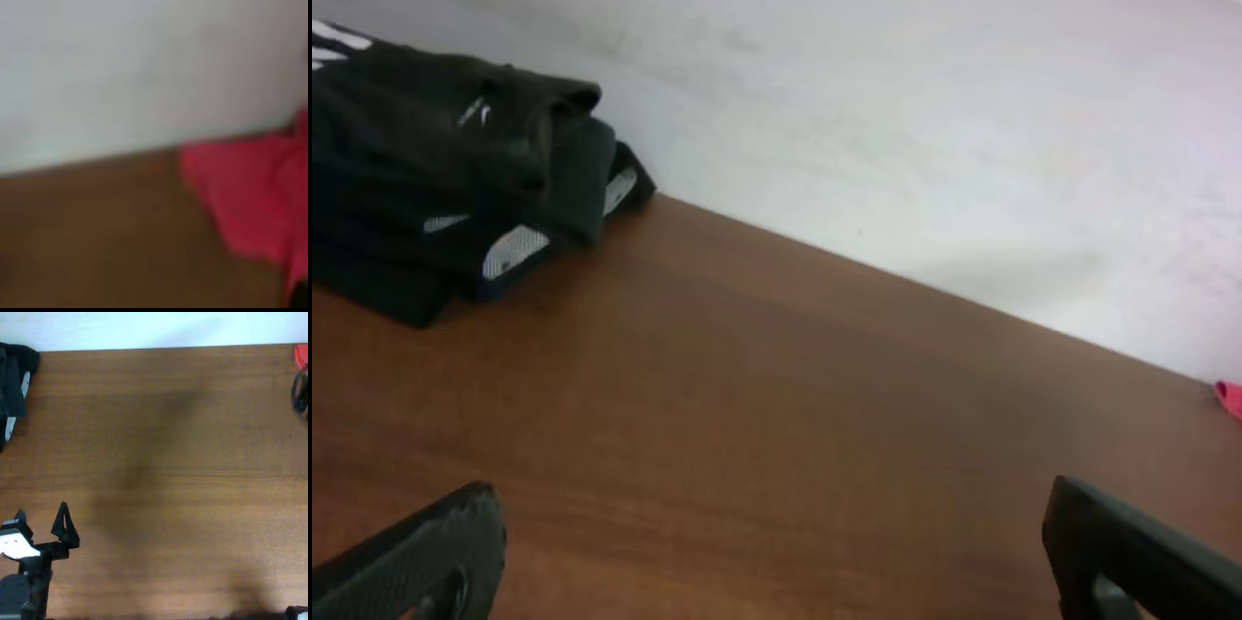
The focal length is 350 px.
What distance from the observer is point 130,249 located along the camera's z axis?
431 millimetres

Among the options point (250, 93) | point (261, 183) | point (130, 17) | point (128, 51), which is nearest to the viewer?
point (130, 17)

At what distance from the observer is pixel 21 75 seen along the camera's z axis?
1.367ft

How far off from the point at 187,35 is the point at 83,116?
0.179 metres

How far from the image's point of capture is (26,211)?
0.466m

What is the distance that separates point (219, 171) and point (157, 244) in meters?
0.134

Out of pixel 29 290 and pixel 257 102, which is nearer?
pixel 29 290

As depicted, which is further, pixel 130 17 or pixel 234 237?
pixel 234 237

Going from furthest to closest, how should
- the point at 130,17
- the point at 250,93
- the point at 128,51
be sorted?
the point at 250,93 > the point at 128,51 > the point at 130,17

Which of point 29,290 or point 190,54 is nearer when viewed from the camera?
point 29,290

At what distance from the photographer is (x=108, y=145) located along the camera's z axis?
54.5 centimetres

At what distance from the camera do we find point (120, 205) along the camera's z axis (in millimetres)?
471

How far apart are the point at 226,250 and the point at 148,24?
28.8cm

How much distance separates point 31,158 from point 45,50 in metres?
0.192

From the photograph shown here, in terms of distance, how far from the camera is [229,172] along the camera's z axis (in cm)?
48.5

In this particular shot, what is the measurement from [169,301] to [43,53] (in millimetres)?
323

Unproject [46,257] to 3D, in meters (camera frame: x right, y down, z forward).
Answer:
(-0.137, 0.131, 0.423)

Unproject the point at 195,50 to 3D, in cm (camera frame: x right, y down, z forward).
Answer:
(5.3, -13.3, 45.1)

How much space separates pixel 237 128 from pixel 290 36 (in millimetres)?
164

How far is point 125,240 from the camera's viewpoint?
1.439 feet

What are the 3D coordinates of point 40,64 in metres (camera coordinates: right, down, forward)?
(-0.137, -0.109, 0.411)

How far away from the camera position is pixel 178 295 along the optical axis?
1.296 feet

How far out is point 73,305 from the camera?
0.386 m
